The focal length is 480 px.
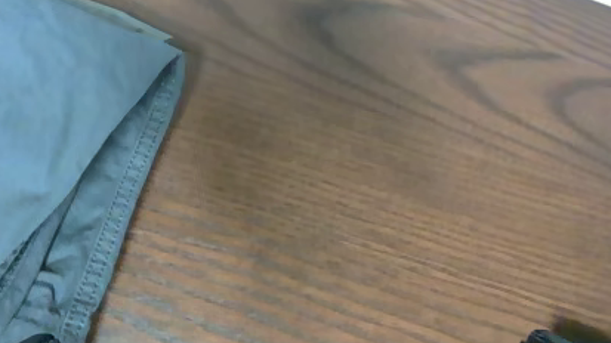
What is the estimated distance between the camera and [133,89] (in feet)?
0.825

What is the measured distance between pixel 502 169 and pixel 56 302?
1.006 feet

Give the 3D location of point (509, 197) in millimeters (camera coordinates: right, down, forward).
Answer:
(149, 19, 355)

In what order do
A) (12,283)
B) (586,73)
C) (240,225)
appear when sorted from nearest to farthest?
1. (12,283)
2. (240,225)
3. (586,73)

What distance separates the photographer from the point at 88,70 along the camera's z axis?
0.251 metres

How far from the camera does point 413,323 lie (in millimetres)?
316

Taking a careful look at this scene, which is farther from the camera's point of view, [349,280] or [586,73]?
[586,73]

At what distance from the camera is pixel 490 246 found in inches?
13.46

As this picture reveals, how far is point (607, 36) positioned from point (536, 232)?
190 mm

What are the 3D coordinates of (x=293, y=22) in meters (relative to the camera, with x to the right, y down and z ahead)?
(-0.009, -0.107, 0.352)

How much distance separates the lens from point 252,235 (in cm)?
30.7

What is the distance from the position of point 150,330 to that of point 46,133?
12.7 centimetres

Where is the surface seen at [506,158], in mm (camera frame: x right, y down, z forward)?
(150, -9, 362)

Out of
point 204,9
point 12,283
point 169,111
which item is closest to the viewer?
point 12,283

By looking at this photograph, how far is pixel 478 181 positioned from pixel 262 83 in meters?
0.171

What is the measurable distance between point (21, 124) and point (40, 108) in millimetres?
12

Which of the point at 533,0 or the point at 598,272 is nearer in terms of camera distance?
the point at 598,272

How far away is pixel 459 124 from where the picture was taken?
1.183ft

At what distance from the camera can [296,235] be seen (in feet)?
1.028

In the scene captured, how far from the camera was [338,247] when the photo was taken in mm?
317

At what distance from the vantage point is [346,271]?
0.315 metres

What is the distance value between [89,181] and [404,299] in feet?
0.689

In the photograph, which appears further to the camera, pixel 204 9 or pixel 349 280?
pixel 204 9
